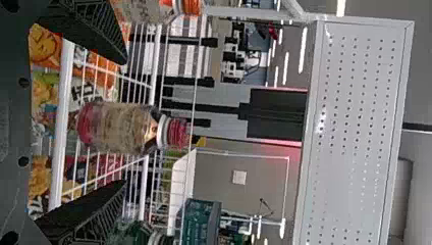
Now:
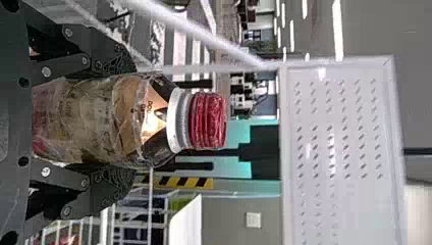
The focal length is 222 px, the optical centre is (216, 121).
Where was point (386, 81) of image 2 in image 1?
[404, 42]
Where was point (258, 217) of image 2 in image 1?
[244, 175]
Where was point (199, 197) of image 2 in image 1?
[194, 151]
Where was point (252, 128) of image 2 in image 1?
[252, 91]
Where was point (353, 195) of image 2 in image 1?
[360, 132]
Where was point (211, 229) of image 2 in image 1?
[200, 182]
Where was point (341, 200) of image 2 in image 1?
[351, 135]
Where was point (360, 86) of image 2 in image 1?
[382, 45]
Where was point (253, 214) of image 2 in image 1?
[239, 172]
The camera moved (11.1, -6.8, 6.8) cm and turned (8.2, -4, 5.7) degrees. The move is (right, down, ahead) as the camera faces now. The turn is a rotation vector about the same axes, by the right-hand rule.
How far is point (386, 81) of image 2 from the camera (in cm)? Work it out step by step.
Match in image 1: (404, 42)
Lens distortion: small
With the camera's turn undone = (404, 42) rotated by (-8.2, 4, -5.7) degrees = (415, 54)
Disparity in x = 415 − 386 = 29 px
Pixels from centre = 415 − 216 = 199 px
Depth = (focal length × move right − pixels from centre × move ahead) / disparity = (222 × 11.1 − 199 × 6.8) / 29 = (2464.2 − 1353.2) / 29 = 1111 / 29 = 38.3 cm
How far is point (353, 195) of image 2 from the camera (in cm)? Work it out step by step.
Match in image 1: (360, 132)
Lens distortion: small
With the camera's turn undone = (360, 132) rotated by (-8.2, 4, -5.7) degrees = (387, 149)
Disparity in y = 149 − 195 = -46 px
Pixels from centre = 149 − 121 = 28 px
Depth = (focal length × move down − pixels from centre × move ahead) / disparity = (222 × (-6.8) − 28 × 6.8) / (-46) = (-1509.6 − 190.4) / (-46) = -1700 / (-46) = 37.0 cm
